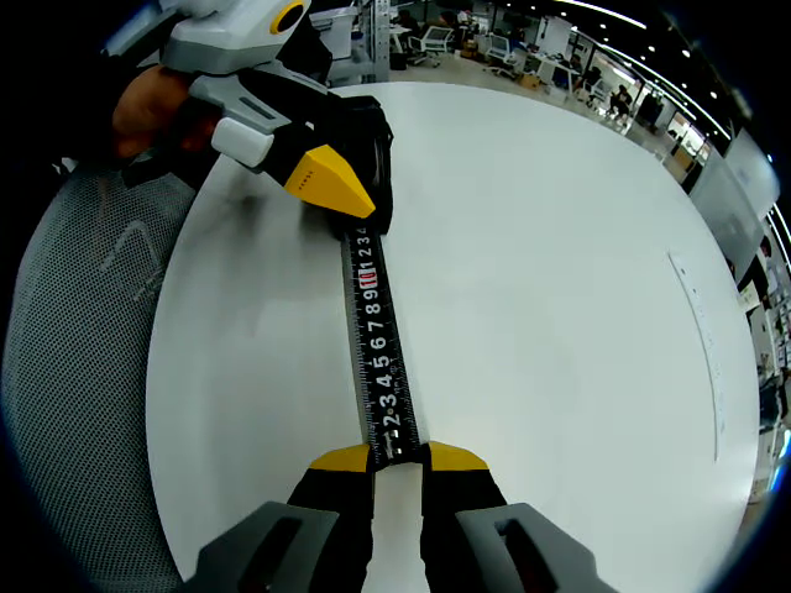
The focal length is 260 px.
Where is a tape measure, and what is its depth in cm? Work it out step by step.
Pixel: (377, 361)
Opposite edges: (352, 351), (400, 342)
Apparent size = sqrt((400 - 352)^2 + (351 - 342)^2) = 49 px
Actual size: about 2.4 cm
Distance = focal length * actual size / apparent size = 260 * 2.4 / 49 = 12.7 cm
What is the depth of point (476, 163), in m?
0.219
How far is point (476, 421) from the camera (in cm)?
13.3
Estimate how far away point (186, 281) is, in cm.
16.4
